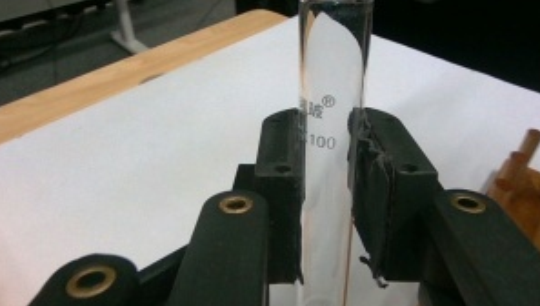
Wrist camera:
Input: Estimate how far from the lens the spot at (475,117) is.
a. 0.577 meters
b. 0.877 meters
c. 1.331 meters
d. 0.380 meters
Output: d. 0.380 meters
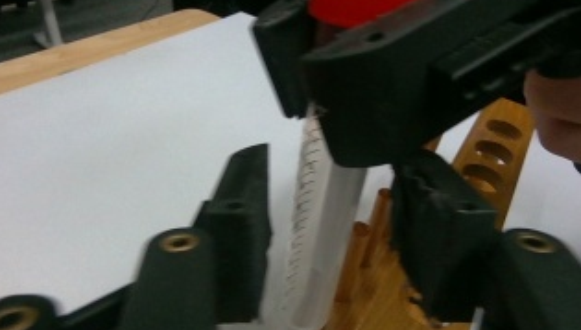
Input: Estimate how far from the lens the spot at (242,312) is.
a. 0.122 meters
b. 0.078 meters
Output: b. 0.078 meters
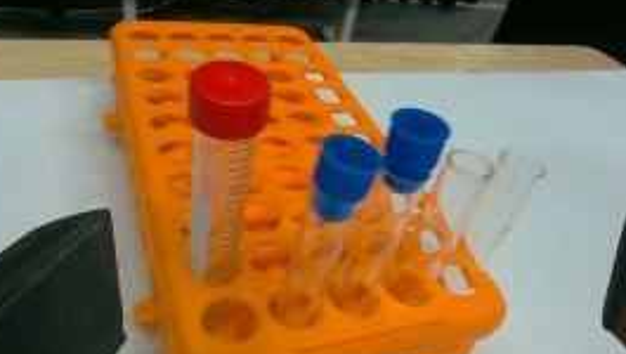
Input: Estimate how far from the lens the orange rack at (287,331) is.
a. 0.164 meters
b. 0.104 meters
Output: a. 0.164 meters
